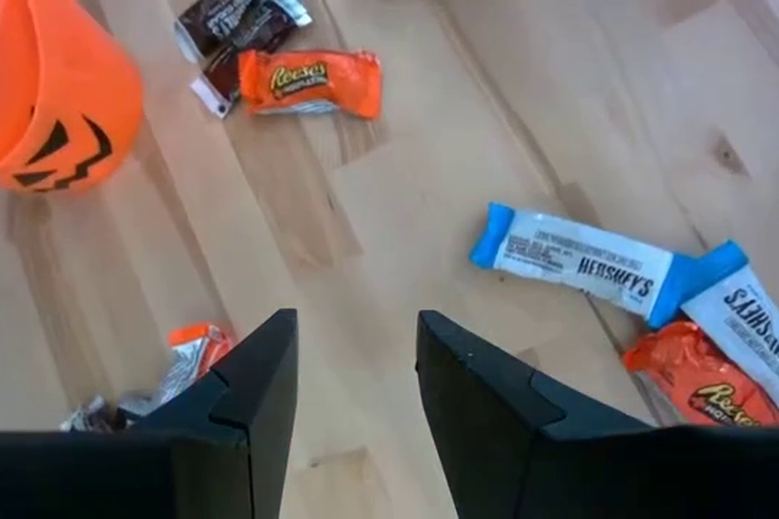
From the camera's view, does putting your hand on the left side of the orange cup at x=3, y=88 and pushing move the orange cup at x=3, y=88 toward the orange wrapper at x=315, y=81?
Yes
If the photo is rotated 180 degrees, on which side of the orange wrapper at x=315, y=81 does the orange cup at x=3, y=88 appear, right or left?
Right
